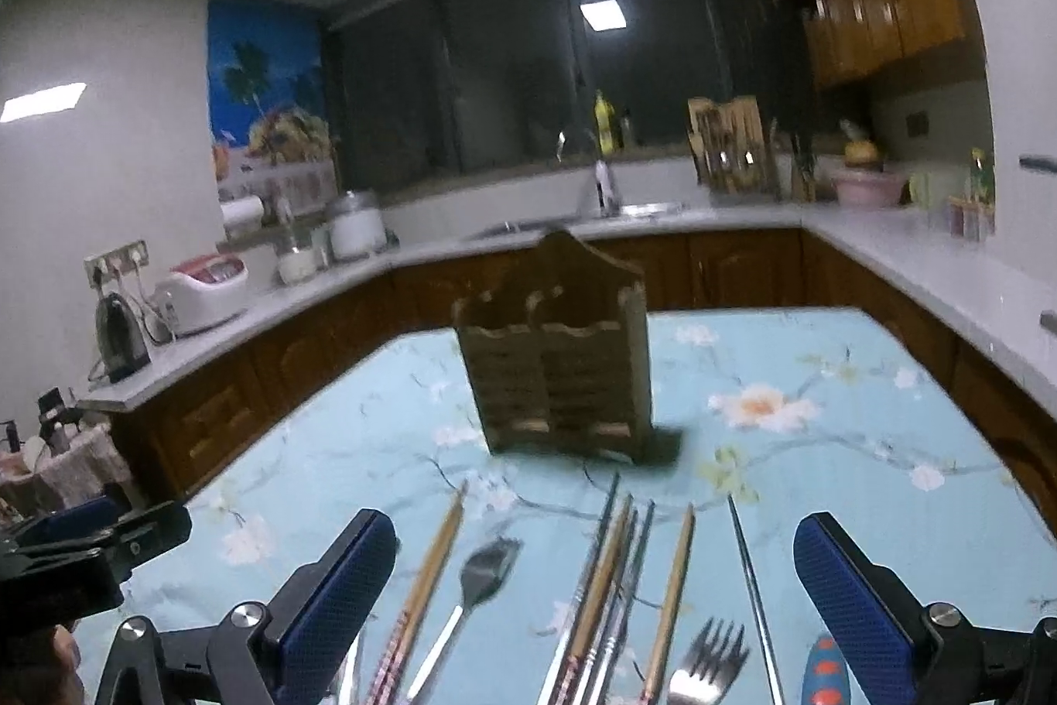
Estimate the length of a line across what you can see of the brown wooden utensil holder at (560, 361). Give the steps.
True span ≈ 19.5 cm
Edges: (535, 246), (584, 457)
Span in the image = √((584 − 535)² + (457 − 246)²) = 217 px
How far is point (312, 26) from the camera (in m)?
1.790
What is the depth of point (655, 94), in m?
1.917
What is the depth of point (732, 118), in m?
1.643
